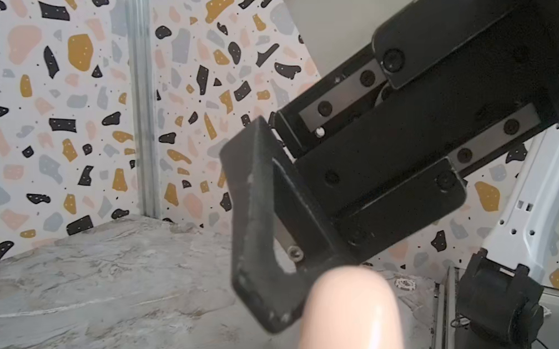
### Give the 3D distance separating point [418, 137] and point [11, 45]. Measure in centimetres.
Estimated: 77.5 centimetres.

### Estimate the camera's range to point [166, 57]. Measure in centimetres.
It's 93.1 centimetres away.

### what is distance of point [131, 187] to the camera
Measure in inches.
Point [131, 187] sits about 38.2 inches away.

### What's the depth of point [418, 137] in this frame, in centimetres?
13.6 centimetres.

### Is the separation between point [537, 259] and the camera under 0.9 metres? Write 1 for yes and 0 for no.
1

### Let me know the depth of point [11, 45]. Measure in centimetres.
The camera is 72.0 centimetres from point [11, 45].

